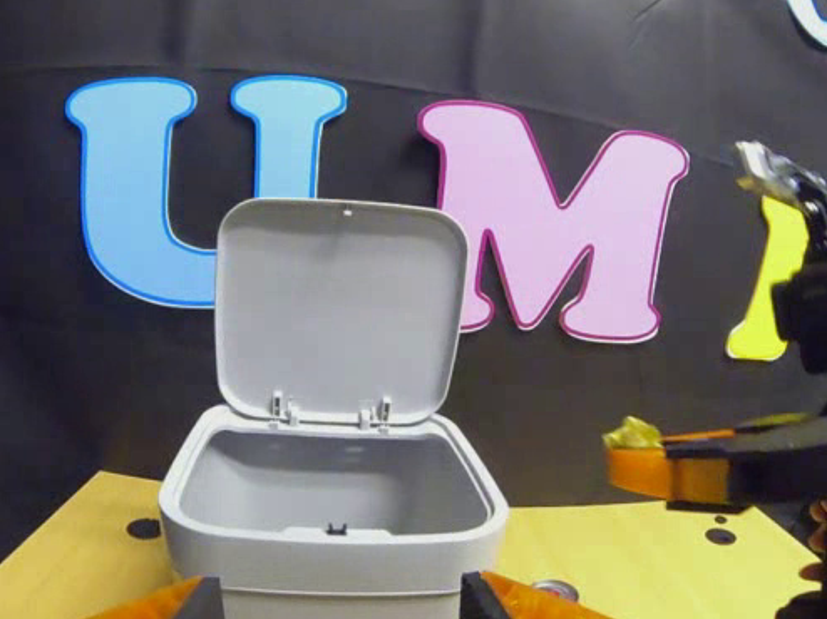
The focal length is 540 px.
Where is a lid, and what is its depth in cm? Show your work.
Location: (340, 270)
Endpoints: (217, 302), (459, 321)
Size in pixels = √((459 − 217)² + (321 − 302)²) = 243 px
Real size ≈ 19.6 cm
Distance = focal length × real size / size in pixels = 540 × 19.6 / 243 = 43.6 cm
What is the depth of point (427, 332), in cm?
43.3
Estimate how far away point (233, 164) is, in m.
0.567
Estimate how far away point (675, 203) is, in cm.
58.1
